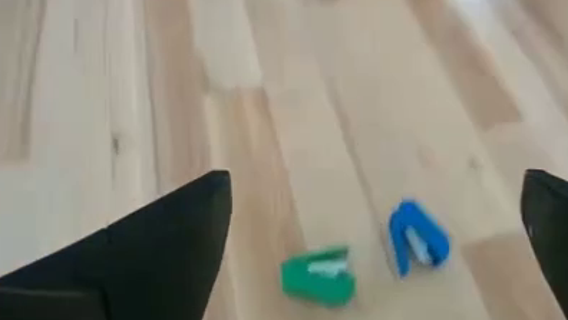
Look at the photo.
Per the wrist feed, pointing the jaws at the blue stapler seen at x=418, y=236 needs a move down.
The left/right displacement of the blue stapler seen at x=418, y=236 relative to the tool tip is 35 mm to the right.
